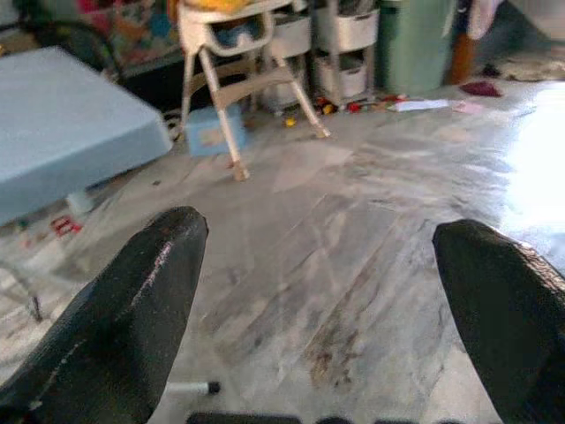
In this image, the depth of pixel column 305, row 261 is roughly 45.5 inches.
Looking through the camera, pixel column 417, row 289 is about 40.0 inches away.
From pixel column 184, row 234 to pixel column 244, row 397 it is 34.9 inches.
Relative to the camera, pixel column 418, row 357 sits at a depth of 34.4 inches.
